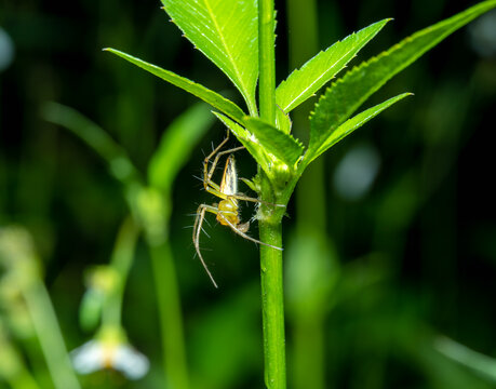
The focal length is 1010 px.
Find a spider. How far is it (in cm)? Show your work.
Position in the image: (226, 202)
Edge pixels: (217, 286), (227, 132)
Size in the image = √((227 − 217)² + (286 − 132)²) = 154 px
Actual size ≈ 2.2 cm
Depth = focal length × actual size / size in the image = 1010 × 2.2 / 154 = 14.4 cm
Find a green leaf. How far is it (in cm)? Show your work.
Position in the image: (187, 85)
Edge pixels: (104, 49), (244, 115)
Size in the image = √((244 − 104)² + (115 − 49)²) = 155 px
Actual size ≈ 1.8 cm
Depth = focal length × actual size / size in the image = 1010 × 1.8 / 155 = 11.7 cm
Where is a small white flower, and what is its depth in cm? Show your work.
Position in the image: (110, 357)
Edge pixels: (71, 351), (149, 363)
Size in the image = √((149 − 71)² + (363 − 351)²) = 79 px
Actual size ≈ 1.8 cm
Depth = focal length × actual size / size in the image = 1010 × 1.8 / 79 = 23.0 cm
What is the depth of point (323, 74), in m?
0.13
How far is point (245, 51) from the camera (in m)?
0.12
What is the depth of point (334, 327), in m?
0.33
